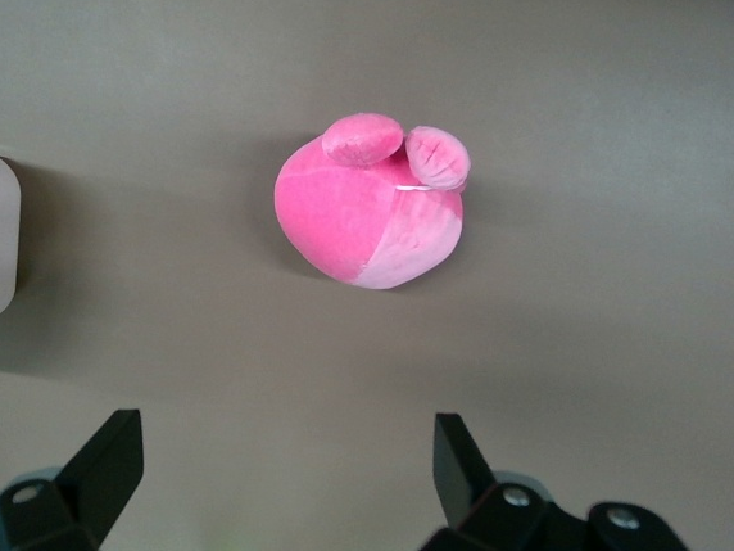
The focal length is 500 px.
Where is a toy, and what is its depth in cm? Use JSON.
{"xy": [367, 197], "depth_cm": 41.4}
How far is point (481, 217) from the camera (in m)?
0.56
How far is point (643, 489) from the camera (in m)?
0.61
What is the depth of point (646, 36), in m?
0.52
